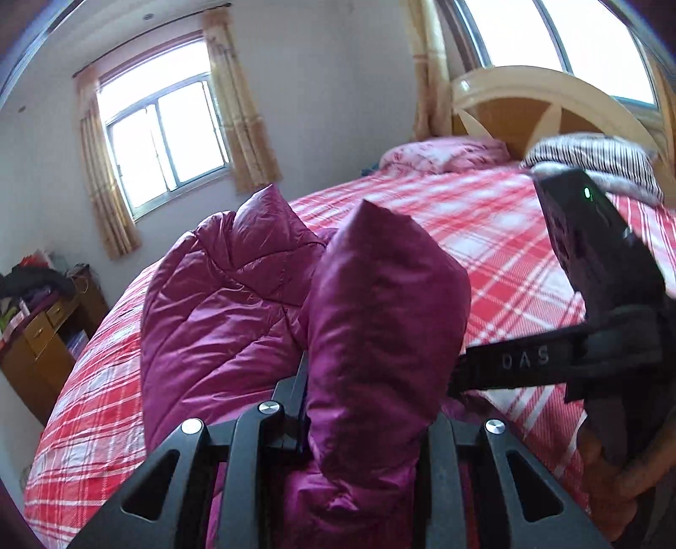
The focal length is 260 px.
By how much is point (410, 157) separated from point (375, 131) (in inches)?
50.35

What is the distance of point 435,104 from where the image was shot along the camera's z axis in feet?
3.908

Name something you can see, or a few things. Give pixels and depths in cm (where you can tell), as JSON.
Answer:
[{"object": "curtained window", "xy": [165, 139]}, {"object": "headboard", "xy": [537, 101]}, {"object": "red-and-white plaid bedspread", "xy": [486, 237], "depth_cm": 38.9}, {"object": "pink pillow", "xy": [444, 154], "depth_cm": 94.1}, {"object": "wooden cabinet", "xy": [47, 334]}, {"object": "striped pillow", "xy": [592, 158]}]

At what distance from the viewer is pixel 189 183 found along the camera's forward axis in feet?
5.566

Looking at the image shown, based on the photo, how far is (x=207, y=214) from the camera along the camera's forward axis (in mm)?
1819

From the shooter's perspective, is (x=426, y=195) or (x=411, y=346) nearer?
(x=411, y=346)

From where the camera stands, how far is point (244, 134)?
1.592 m

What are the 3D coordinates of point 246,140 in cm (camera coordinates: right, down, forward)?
(-70.0, -112.2, 161.6)

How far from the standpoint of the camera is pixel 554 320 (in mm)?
197

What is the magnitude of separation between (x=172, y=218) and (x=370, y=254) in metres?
2.175

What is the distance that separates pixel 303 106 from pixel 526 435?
230.7 cm

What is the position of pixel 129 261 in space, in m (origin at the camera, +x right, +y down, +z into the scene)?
(-1.733, -0.239, 1.614)

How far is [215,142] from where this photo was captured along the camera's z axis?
1.694 metres

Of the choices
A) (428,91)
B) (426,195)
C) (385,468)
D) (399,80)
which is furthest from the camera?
(399,80)

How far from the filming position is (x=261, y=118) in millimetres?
1606

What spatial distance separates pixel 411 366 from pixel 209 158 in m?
2.267

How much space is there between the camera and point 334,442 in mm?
69

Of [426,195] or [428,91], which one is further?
[428,91]
